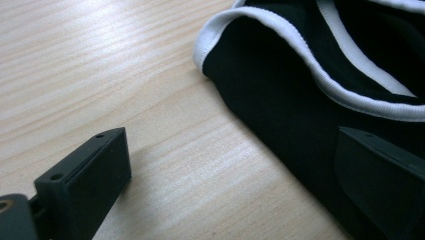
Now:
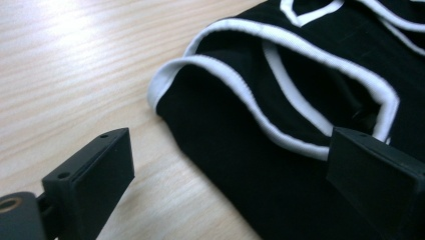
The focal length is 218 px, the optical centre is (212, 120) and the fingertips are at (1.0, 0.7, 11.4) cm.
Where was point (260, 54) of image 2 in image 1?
[314, 10]
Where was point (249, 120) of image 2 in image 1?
[305, 80]
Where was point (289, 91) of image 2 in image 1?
[348, 49]
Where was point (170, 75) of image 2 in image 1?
[219, 30]
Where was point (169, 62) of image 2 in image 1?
[218, 14]
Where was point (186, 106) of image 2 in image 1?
[236, 65]
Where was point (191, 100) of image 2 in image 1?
[241, 59]
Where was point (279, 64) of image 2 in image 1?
[336, 19]
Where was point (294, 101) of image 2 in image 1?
[354, 59]
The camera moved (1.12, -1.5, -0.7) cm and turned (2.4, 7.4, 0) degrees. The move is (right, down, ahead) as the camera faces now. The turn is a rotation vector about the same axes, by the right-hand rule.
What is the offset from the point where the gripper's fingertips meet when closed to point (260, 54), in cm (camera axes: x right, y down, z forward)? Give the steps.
Match in image 1: (314, 10)
Lens distortion: small
Without the rotation = (314, 10) rotated by (-2.4, -7.4, 0) degrees = (280, 26)
Parallax in y = 26 − 54 = -28 px
Pixels from centre = 26 − 120 = -94 px
Depth = (focal length × move down − pixels from centre × move ahead) / parallax = (218 × (-1.5) − (-94) × (-0.7)) / (-28) = (-327 − 65.8) / (-28) = -392.8 / (-28) = 14.0 cm
Right of the camera = (x − centre x) × depth / focal length = (260 − 212) × 14.0 / 218 = 3.1 cm
Down from the camera = (y − centre y) × depth / focal length = (54 − 120) × 14.0 / 218 = -4.2 cm
From the fingertips = (right, down, depth) − fingertips = (3.1, -4.2, 14.0) − (1.0, 0.7, 11.4) = (2.1, -4.9, 2.6) cm
Between the fingers? no
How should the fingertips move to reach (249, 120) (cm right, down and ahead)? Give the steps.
Match in image 1: (305, 80)
Lens distortion: small
Without the rotation = (305, 80) rotated by (-2.4, -7.4, 0) degrees = (273, 91)
Parallax in y = 91 − 120 = -29 px
Pixels from centre = 91 − 120 = -29 px
Depth = (focal length × move down − pixels from centre × move ahead) / parallax = (218 × (-1.5) − (-29) × (-0.7)) / (-29) = (-327 − 20.3) / (-29) = -347.3 / (-29) = 12.0 cm
Right of the camera = (x − centre x) × depth / focal length = (249 − 212) × 12.0 / 218 = 2.0 cm
Down from the camera = (y − centre y) × depth / focal length = (120 − 120) × 12.0 / 218 = 0.0 cm
From the fingertips = (right, down, depth) − fingertips = (2.0, 0.0, 12.0) − (1.0, 0.7, 11.4) = (1.0, -0.7, 0.6) cm
Between the fingers? maybe
